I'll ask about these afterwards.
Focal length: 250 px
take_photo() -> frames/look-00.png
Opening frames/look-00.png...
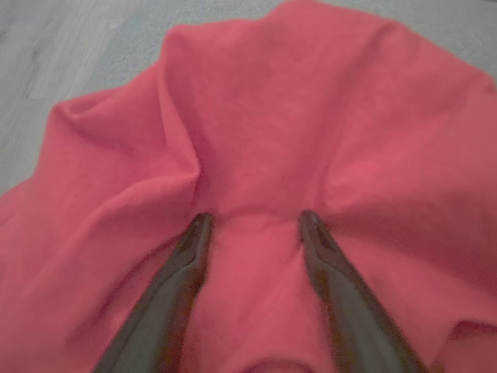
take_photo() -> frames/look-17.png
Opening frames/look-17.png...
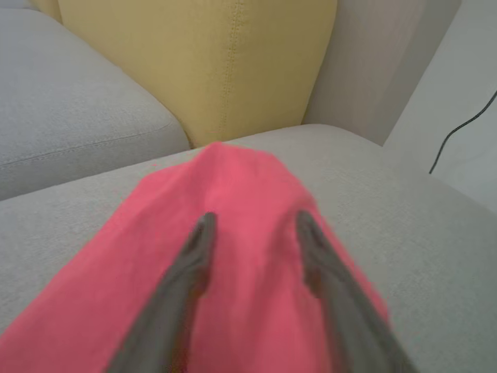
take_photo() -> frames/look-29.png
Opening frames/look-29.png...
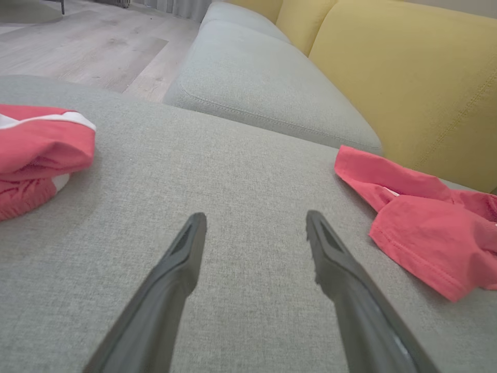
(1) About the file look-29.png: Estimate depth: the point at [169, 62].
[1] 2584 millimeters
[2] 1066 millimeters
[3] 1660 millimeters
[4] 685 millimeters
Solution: [3]
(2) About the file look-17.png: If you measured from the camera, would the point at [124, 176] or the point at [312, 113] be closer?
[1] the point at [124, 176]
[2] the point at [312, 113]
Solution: [1]
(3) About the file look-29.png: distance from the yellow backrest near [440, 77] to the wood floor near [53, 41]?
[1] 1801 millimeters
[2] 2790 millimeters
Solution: [1]
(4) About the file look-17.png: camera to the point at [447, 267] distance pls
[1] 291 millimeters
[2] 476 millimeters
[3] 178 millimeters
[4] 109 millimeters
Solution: [1]
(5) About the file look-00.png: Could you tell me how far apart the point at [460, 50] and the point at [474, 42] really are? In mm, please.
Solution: 16 millimeters
